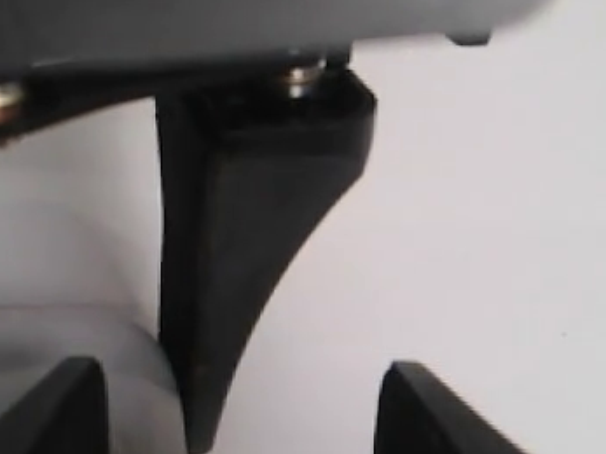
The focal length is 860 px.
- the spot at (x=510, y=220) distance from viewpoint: 21 cm
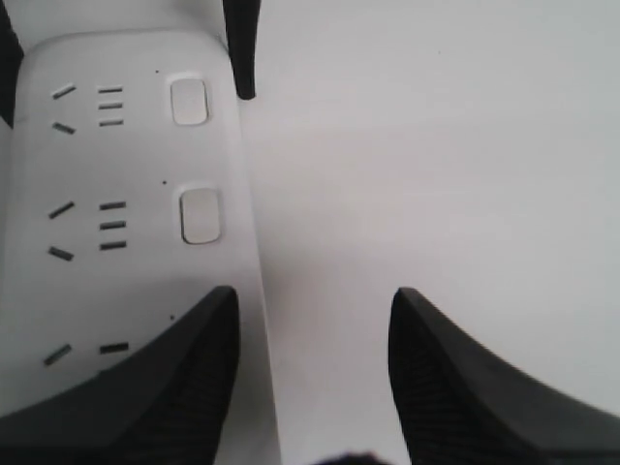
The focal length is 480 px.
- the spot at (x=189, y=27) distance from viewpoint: 20 cm
